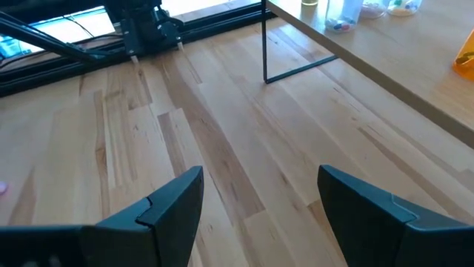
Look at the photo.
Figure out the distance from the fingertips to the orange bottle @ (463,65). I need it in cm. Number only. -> 20.6
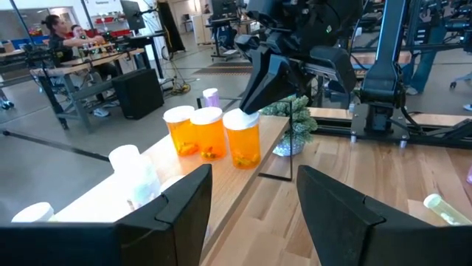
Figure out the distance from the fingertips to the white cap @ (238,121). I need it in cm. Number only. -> 18.9
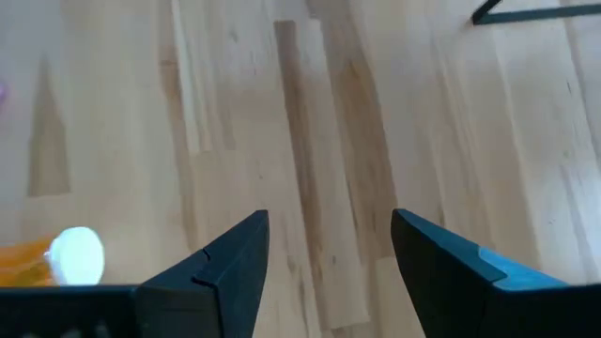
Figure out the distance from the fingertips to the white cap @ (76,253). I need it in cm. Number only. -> 20.1
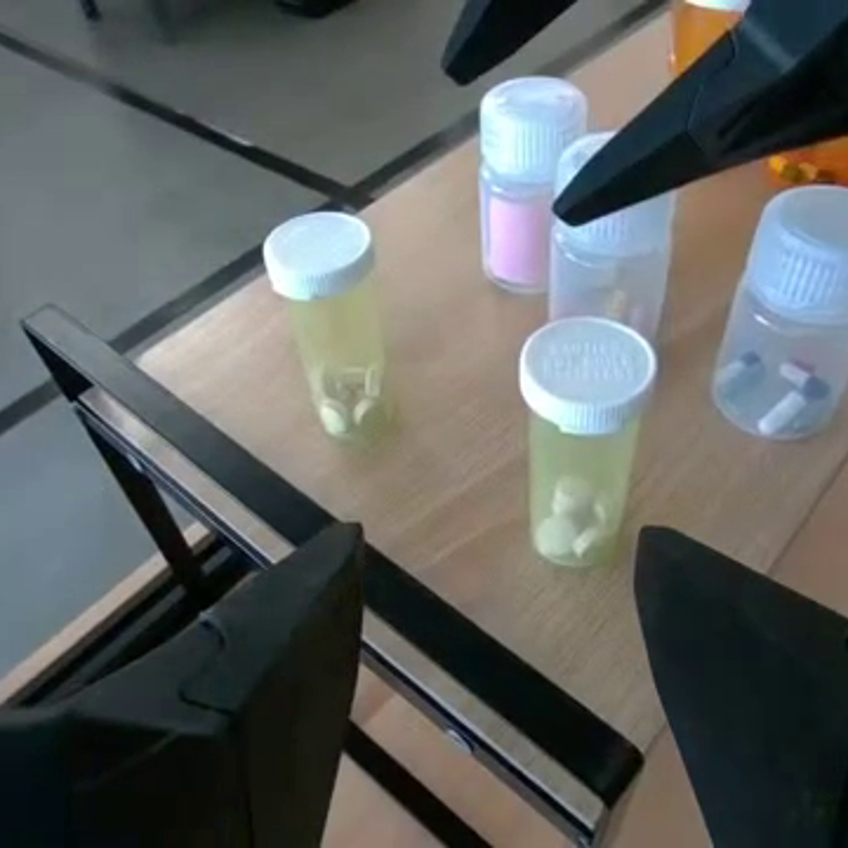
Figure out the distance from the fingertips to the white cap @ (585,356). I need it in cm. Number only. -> 5.7
